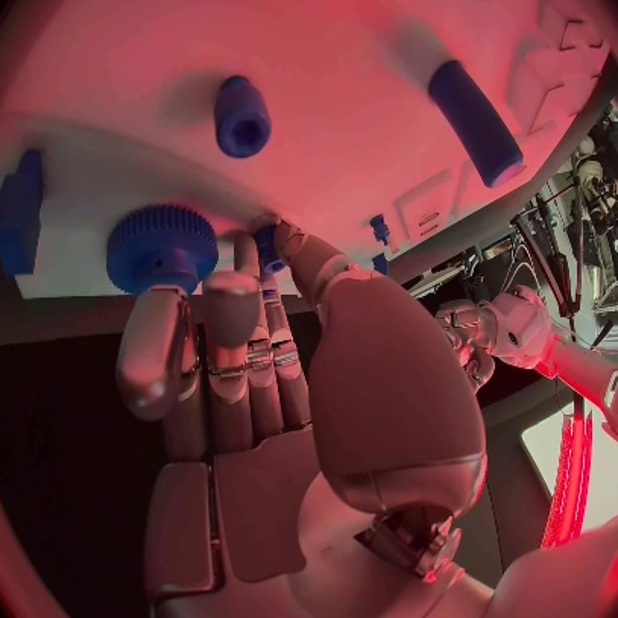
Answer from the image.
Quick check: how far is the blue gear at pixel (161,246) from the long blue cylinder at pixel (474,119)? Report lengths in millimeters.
That's roughly 126 mm.
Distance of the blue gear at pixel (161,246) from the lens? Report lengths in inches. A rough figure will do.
Depth: 3 in.
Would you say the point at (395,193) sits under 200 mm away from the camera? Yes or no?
Yes
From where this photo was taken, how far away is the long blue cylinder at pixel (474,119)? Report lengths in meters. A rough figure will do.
Somewhere near 0.04 m.
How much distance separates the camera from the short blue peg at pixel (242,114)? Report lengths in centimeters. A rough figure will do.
Estimated at 3 cm.
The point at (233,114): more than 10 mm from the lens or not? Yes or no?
Yes
